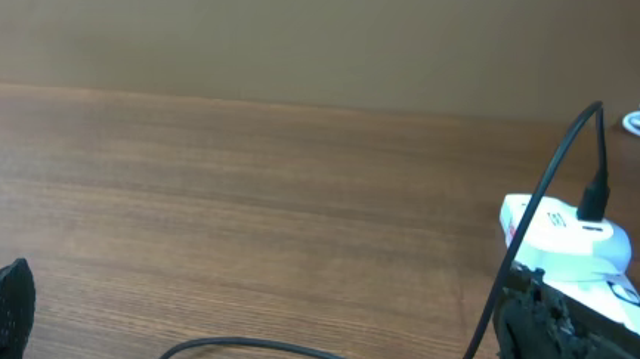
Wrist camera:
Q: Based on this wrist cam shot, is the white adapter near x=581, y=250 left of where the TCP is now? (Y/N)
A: N
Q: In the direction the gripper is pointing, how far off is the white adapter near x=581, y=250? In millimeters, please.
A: 172
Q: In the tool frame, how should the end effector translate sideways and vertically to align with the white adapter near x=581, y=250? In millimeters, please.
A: 202 to the right / 134 down
